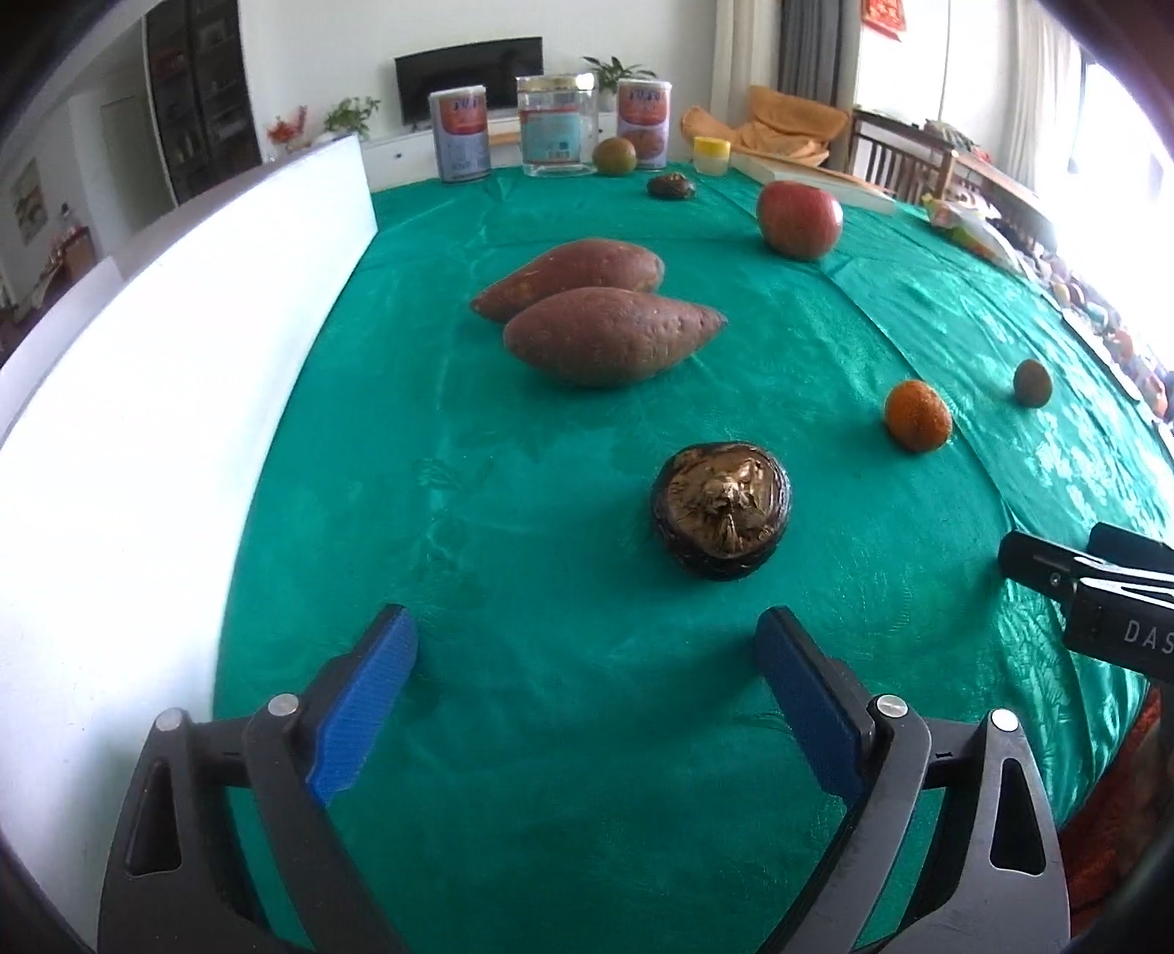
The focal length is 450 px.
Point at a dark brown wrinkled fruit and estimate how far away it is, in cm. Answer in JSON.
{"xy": [719, 498], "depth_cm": 11.0}
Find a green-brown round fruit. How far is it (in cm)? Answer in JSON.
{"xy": [613, 157], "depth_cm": 39.6}
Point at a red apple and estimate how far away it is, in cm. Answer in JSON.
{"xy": [800, 220], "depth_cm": 24.3}
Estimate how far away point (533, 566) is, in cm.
12.9
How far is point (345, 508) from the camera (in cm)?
14.3
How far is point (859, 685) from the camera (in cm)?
7.2
